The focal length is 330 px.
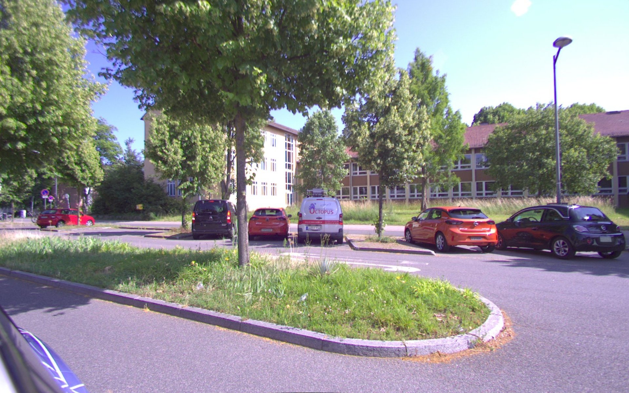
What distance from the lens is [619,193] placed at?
3571cm

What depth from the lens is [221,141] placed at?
18.3m

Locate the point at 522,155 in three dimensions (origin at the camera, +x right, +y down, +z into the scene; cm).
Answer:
(1737, -319, 2668)

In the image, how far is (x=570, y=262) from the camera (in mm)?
8012

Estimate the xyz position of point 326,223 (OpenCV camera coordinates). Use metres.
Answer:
(0.63, 1.00, 12.09)

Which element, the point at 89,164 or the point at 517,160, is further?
the point at 517,160

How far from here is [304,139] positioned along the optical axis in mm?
38746

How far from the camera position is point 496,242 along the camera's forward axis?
9.68 metres

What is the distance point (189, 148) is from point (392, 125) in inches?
450

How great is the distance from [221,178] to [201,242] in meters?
5.35

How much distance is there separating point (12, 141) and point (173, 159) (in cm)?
681

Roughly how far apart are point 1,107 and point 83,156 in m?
14.8

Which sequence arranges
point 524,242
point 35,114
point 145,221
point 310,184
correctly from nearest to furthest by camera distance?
1. point 524,242
2. point 35,114
3. point 145,221
4. point 310,184

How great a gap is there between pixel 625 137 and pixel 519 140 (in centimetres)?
1933

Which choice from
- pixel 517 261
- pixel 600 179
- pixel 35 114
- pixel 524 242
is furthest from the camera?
pixel 600 179

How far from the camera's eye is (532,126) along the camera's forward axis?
27.6 meters

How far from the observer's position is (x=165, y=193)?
34443 mm

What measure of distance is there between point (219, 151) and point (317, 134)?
1998 centimetres

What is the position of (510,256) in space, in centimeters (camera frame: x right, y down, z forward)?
(555, 165, 903)

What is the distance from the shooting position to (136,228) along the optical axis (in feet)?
78.7

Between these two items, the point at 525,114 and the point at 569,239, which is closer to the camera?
the point at 569,239

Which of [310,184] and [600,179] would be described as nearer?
[600,179]

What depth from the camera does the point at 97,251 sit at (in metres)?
8.14
